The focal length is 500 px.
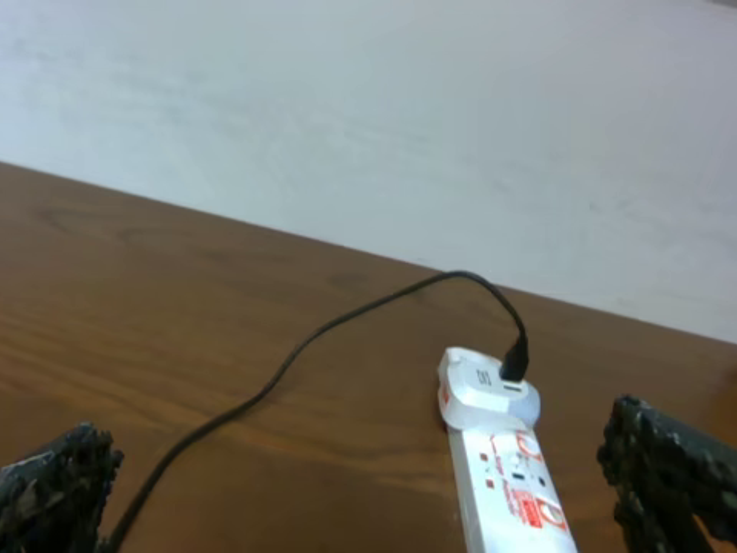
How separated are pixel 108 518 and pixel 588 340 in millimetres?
518

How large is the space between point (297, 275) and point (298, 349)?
0.14 m

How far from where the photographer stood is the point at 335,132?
581mm

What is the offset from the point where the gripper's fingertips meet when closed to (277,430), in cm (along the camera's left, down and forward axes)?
(5.9, 7.5, 25.6)

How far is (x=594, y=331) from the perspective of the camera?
2.024 ft

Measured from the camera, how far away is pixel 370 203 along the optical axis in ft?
2.04

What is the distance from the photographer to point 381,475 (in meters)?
0.34

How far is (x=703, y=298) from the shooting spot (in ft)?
2.19

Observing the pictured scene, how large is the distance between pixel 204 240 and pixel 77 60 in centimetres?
25.4

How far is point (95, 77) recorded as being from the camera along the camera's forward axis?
0.56 meters

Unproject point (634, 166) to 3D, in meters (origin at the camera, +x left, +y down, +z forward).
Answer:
(-0.306, -0.127, 0.590)

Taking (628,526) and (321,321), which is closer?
(628,526)

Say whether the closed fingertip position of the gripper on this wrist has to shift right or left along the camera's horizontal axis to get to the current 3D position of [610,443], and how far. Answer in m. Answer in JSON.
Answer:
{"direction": "right", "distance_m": 0.049}

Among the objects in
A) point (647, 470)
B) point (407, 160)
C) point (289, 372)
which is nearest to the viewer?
point (647, 470)

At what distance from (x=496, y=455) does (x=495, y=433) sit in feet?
0.06

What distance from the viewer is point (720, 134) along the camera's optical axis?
570mm

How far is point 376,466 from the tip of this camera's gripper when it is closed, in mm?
272

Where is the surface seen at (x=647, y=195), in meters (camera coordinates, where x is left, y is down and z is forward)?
(-0.328, -0.095, 0.605)

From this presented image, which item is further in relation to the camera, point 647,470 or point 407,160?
point 407,160

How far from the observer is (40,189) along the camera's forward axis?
574 millimetres

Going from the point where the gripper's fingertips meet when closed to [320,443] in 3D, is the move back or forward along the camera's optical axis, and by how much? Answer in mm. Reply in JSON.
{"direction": "forward", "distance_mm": 258}

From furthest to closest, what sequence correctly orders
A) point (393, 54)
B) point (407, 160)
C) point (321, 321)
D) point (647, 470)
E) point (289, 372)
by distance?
point (407, 160), point (393, 54), point (321, 321), point (289, 372), point (647, 470)

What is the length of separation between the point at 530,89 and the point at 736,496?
557 mm

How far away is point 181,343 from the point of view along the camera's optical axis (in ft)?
1.33

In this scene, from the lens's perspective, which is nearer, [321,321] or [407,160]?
[321,321]

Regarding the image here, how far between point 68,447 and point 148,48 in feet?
1.90

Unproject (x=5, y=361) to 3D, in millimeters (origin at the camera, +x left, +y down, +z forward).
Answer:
(260, 61, 339)
